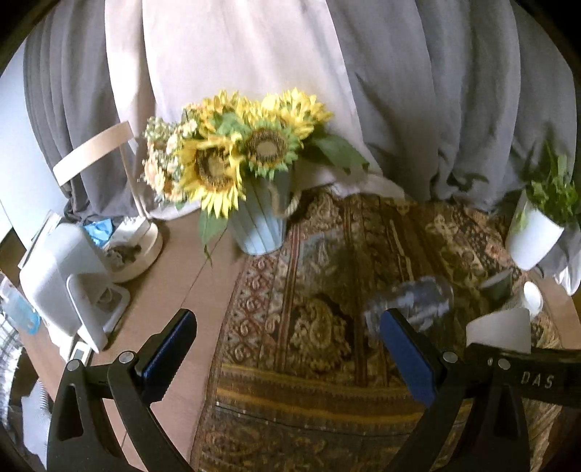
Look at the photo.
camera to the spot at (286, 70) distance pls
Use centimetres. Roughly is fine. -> 29 cm
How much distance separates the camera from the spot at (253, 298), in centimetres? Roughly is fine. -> 34 cm
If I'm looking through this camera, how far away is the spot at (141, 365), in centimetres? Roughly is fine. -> 6 cm
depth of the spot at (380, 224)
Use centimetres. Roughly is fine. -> 44 cm
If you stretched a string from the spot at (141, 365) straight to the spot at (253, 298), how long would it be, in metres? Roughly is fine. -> 0.28 m
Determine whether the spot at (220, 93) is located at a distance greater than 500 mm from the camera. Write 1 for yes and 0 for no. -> 0
